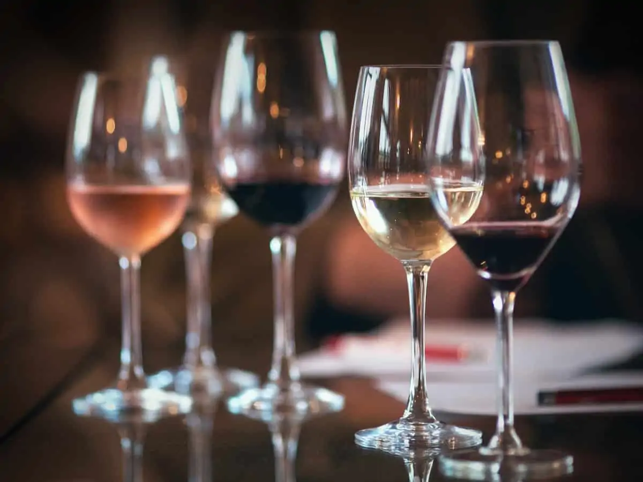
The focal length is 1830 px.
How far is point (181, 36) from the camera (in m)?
1.744
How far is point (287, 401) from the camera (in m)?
1.132
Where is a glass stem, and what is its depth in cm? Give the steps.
Location: (417, 344)
Edge pixels: (417, 264), (418, 421)
Size in pixels = sqrt((418 - 417)^2 + (421 - 264)^2) = 157 px
Real size: about 8.7 cm
Distance from the camera = focal length * real size / size in pixels = 1830 * 8.7 / 157 = 101.4 cm
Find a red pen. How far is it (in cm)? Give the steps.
Location: (428, 349)
Edge pixels: (327, 340), (483, 356)
Size in pixels = sqrt((483 - 327)^2 + (356 - 340)^2) = 157 px
Real size: about 11.3 cm
Distance from the camera = focal length * real size / size in pixels = 1830 * 11.3 / 157 = 131.7 cm
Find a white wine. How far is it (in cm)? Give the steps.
Location: (412, 217)
Edge pixels: (358, 219), (473, 212)
Size in pixels = sqrt((473 - 358)^2 + (219 - 212)^2) = 115 px
Real size: about 6.4 cm
Distance from the camera = focal length * real size / size in pixels = 1830 * 6.4 / 115 = 101.8 cm
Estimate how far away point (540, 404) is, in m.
1.094
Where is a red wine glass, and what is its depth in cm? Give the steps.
Location: (280, 173)
Edge pixels: (277, 34), (285, 412)
Size in pixels = sqrt((285 - 277)^2 + (412 - 34)^2) = 378 px
Real size: about 23.6 cm
Distance from the camera = focal length * real size / size in pixels = 1830 * 23.6 / 378 = 114.3 cm
